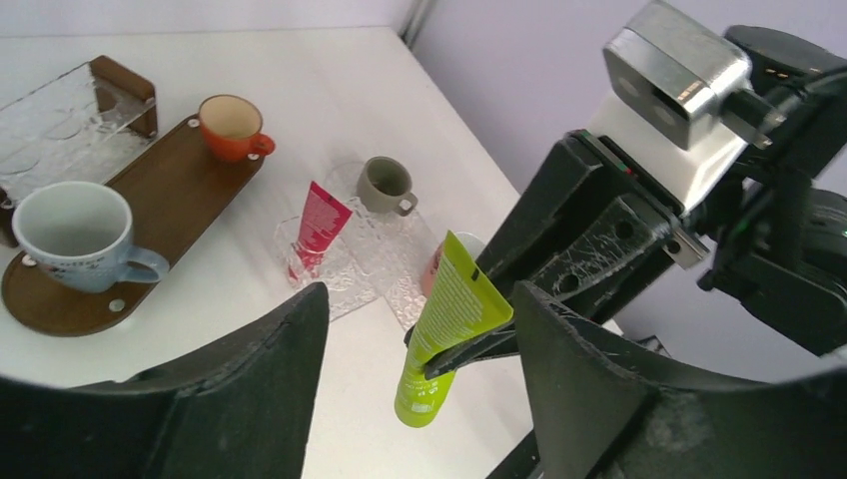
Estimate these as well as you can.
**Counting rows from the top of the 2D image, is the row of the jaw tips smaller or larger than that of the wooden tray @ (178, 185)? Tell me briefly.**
The row number is larger for the jaw tips.

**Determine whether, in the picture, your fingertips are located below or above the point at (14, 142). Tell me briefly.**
In the picture, the fingertips are below the point at (14, 142).

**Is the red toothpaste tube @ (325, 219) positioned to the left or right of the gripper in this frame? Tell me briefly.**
Hmm, left.

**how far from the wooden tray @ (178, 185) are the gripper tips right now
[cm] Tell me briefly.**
Something like 41.9 cm.

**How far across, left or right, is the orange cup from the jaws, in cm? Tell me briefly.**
Something like 21.3 cm to the left.

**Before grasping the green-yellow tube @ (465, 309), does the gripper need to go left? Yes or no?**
No.

